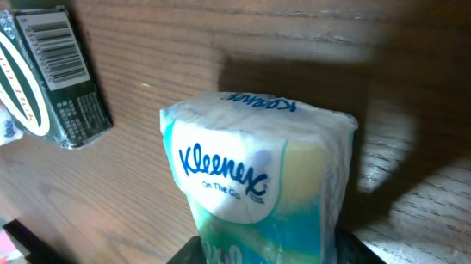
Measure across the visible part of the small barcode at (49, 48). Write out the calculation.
Real span ≈ 1.8 cm
Edges: (34, 55), (75, 39)
Span in pixels = sqrt((75 - 34)^2 + (55 - 39)^2) = 44 px
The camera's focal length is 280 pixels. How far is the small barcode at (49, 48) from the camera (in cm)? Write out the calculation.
Distance = focal length * real span / span in pixels = 280 * 1.8 / 44 = 11.5 cm
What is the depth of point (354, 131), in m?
0.078
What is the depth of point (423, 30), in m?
0.060
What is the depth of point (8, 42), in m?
0.118
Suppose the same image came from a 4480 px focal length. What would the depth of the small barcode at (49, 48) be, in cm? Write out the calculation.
Distance = focal length * real span / span in pixels = 4480 * 1.8 / 44 = 183.3 cm
